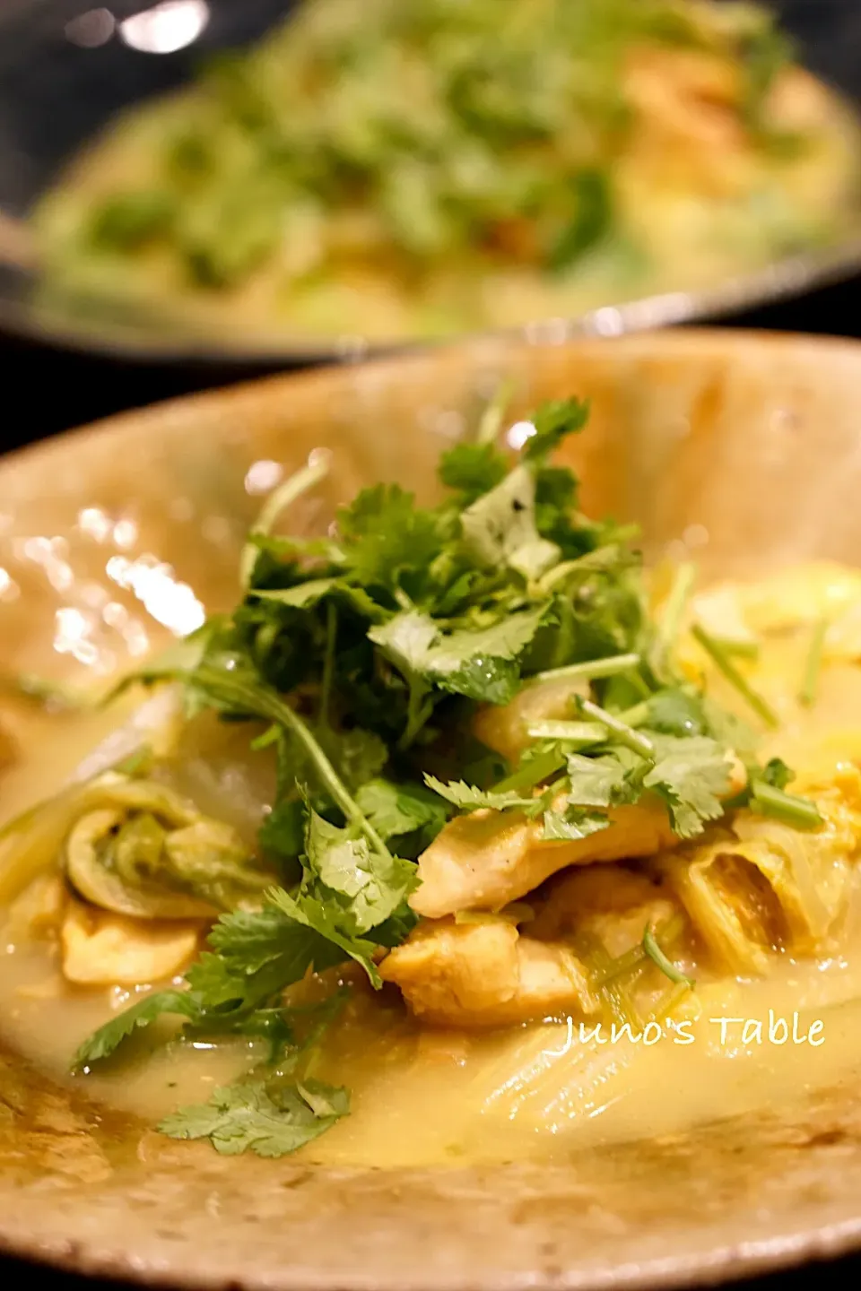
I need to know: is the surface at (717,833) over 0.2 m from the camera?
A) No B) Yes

B

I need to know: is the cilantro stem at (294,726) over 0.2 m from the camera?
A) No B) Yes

B

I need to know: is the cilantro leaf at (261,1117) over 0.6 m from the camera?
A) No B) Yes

A

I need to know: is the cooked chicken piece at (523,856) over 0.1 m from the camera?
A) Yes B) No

A

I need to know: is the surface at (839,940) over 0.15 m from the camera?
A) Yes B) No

A

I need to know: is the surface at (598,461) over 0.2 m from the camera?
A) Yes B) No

A

